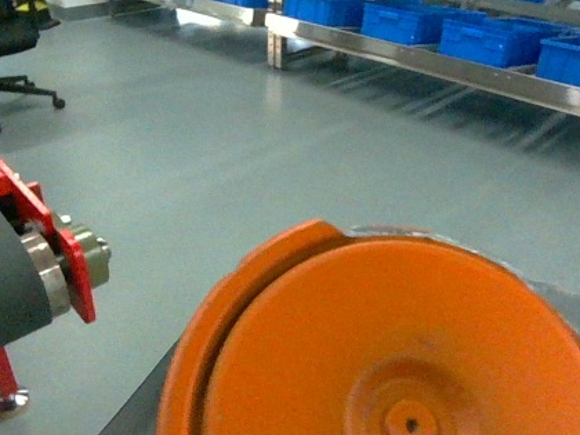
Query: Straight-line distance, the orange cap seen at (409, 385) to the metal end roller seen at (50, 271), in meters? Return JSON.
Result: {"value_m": 0.476}
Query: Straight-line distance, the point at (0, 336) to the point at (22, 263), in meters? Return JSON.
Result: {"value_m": 0.064}
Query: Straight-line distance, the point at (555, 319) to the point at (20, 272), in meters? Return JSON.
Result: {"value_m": 0.483}
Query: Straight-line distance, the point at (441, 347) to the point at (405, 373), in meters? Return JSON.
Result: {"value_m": 0.006}
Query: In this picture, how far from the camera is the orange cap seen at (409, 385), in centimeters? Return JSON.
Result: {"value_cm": 7.6}
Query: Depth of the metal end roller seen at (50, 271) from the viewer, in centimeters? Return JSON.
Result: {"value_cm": 49.1}
